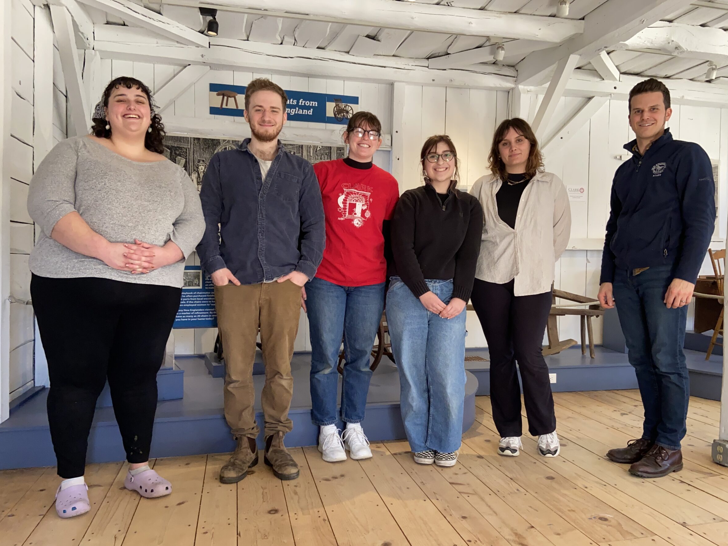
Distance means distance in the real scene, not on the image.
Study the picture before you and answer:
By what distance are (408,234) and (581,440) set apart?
153cm

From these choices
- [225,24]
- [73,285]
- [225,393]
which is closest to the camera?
[73,285]

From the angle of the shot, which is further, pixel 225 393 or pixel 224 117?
pixel 224 117

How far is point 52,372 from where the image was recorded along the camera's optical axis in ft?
6.33

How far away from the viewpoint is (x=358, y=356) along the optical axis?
2527mm

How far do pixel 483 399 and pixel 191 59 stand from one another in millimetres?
3332

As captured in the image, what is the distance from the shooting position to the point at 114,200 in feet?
6.33

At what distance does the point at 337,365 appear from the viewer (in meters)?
2.59

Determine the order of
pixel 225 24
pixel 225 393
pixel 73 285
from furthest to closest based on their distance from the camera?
pixel 225 24, pixel 225 393, pixel 73 285

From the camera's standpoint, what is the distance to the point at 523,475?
242 centimetres

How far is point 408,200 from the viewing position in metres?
2.47

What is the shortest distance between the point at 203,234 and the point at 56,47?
204 centimetres

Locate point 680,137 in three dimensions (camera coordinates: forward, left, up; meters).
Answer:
(5.43, -3.15, 1.34)

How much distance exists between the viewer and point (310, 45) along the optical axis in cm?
444

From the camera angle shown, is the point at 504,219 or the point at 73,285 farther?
the point at 504,219

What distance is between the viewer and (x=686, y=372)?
2.46 m

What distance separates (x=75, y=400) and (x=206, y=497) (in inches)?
24.6

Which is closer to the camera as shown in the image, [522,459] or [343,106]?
[522,459]

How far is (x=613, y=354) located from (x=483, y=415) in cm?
185

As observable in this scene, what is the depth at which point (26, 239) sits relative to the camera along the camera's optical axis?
287cm

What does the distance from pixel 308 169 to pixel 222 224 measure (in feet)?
1.43

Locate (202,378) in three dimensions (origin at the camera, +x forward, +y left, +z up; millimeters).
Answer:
(3506, 1037, -673)

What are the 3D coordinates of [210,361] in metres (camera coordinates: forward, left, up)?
(3.88, 1.09, -0.63)
